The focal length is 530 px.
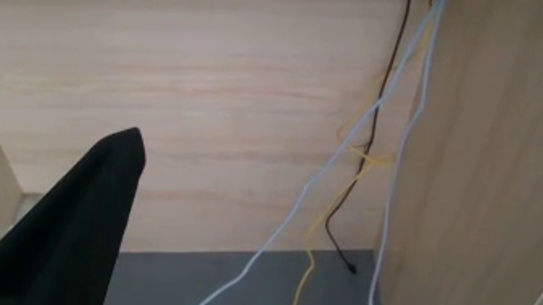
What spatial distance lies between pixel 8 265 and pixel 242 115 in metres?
0.861

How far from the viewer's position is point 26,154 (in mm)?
1012

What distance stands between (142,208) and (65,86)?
1.038 feet

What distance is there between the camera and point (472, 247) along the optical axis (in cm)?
67.2

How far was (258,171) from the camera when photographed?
41.35 inches

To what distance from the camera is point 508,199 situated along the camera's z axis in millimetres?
578

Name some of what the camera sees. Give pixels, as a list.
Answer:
- cables (329, 268)

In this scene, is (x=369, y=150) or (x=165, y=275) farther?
(x=165, y=275)

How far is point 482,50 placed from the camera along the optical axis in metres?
0.651

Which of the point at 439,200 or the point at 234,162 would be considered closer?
the point at 439,200

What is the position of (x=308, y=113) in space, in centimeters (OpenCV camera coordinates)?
(6.7, -6.6, 94.8)

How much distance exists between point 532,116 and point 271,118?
496 millimetres

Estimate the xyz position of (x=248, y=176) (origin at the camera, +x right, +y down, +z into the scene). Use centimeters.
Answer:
(-4.0, 4.8, 105.8)

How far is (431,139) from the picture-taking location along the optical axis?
82.3 cm

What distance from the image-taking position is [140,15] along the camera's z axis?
81.6 cm

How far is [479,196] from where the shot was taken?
0.652m

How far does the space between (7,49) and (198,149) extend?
341 mm

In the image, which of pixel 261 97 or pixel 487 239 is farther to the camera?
pixel 261 97
